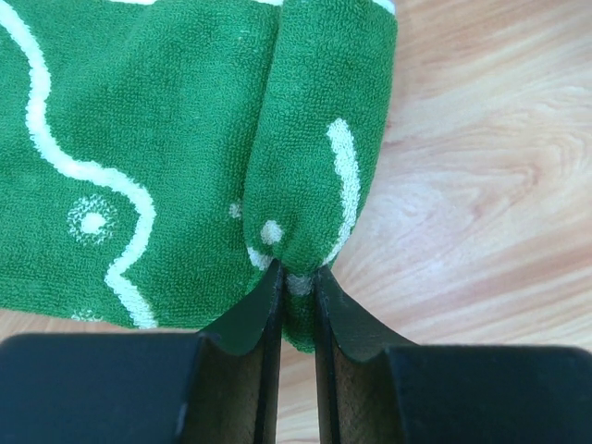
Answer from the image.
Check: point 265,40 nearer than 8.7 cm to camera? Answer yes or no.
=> No
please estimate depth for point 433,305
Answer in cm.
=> Point 433,305 sits about 15.8 cm away.
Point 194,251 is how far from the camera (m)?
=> The camera is 0.136 m from point 194,251.
